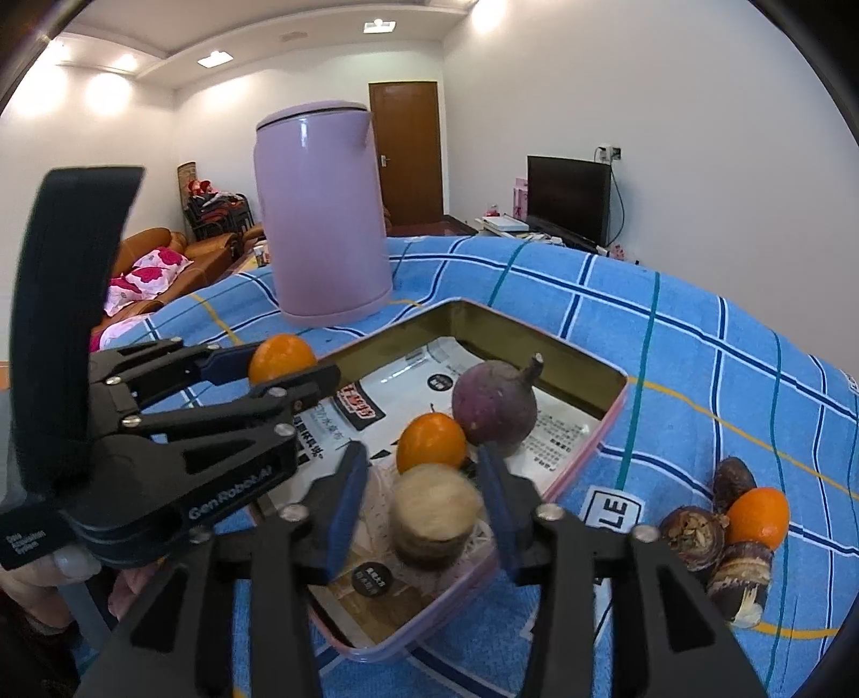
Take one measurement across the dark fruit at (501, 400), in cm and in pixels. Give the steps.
Real size ≈ 4.6 cm
Edge pixels: (452, 395), (536, 405)
Size in pixels = √((536 - 452)² + (405 - 395)²) = 85 px
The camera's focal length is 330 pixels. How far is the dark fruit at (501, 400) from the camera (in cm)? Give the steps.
Distance from the camera = focal length × real size / size in pixels = 330 × 4.6 / 85 = 17.9 cm
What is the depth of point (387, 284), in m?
0.360
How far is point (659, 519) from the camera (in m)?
0.131
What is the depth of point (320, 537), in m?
0.070
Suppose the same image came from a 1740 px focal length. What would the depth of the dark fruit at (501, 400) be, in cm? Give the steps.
Distance from the camera = focal length × real size / size in pixels = 1740 × 4.6 / 85 = 94.2 cm
